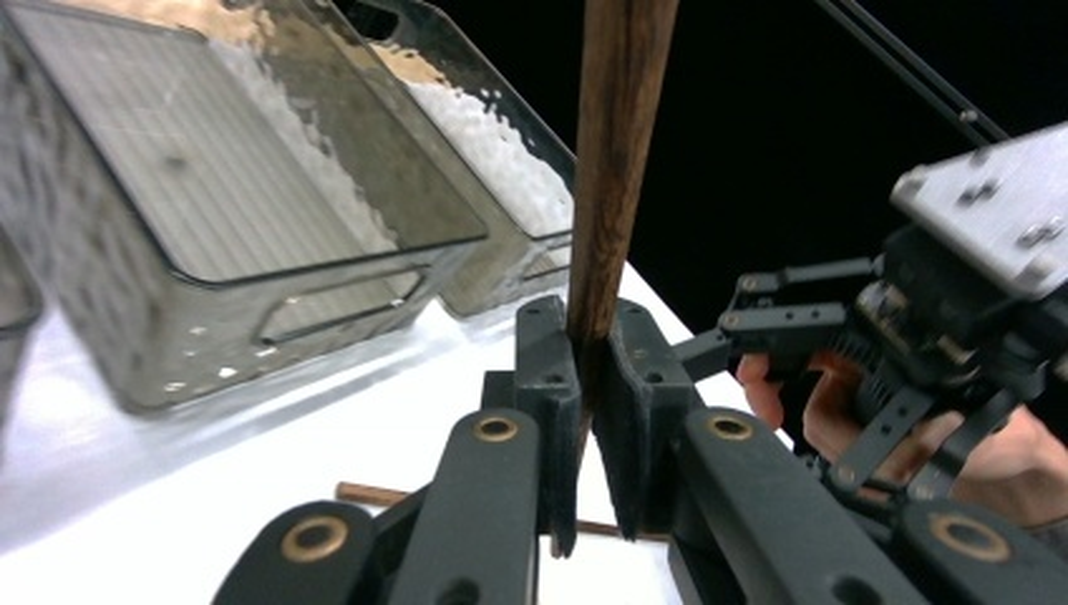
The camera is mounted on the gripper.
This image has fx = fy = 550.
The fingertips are 153mm off the tabletop.
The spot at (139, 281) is 59mm above the tabletop.
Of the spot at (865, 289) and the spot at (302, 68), the spot at (865, 289) is higher.
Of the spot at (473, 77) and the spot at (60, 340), the spot at (473, 77) is higher.
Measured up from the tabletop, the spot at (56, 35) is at 0mm.
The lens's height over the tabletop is 210mm.
